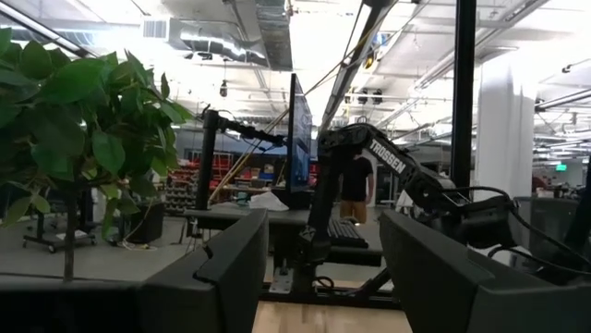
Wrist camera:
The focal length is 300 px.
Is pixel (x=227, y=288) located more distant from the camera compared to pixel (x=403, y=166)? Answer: no
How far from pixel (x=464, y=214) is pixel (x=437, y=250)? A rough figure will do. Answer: 452 mm
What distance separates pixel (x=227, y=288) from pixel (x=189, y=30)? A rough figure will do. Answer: 3640 mm
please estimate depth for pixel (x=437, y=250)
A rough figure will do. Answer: 72 mm
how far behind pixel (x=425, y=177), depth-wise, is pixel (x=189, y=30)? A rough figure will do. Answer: 2687 mm
